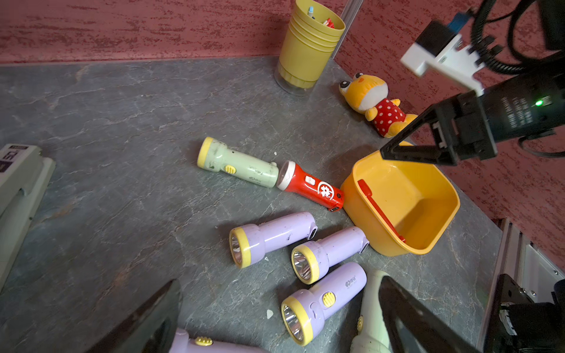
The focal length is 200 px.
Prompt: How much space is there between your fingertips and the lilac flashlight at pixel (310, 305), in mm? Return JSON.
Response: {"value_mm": 152}

